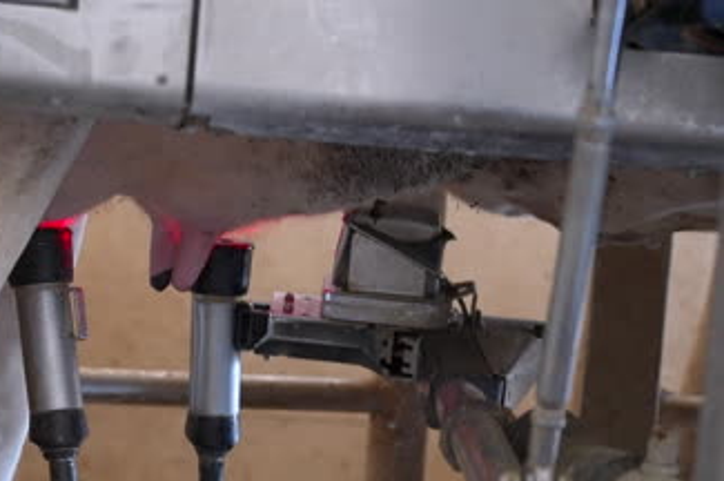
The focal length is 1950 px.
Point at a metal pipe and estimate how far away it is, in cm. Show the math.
Position in the image: (250, 390)
Edges: (81, 381), (399, 395)
Size in pixels = √((399 − 81)² + (395 − 381)²) = 318 px
Real size ≈ 42.0 cm
Depth = focal length × real size ÷ size in pixels = 1950 × 42.0 ÷ 318 = 257.5 cm
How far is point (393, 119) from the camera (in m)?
1.482
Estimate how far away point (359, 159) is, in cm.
177.1
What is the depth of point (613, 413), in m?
2.465
